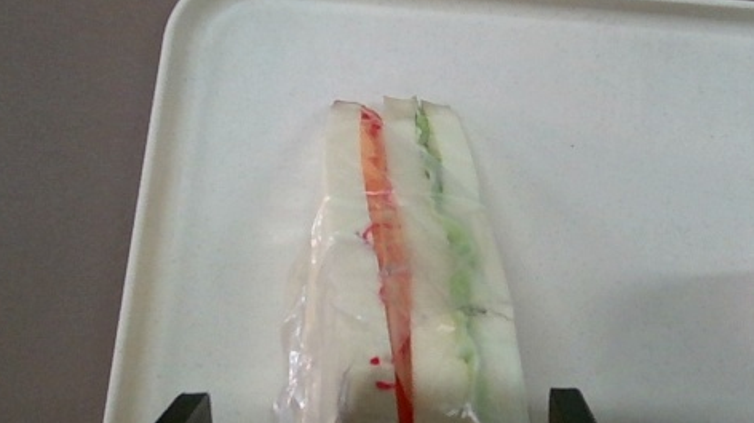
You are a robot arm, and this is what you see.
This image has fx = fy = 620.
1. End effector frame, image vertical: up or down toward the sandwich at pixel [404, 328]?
up
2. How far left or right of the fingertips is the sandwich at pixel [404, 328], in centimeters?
right by 0.8
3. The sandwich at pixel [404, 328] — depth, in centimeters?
13.8
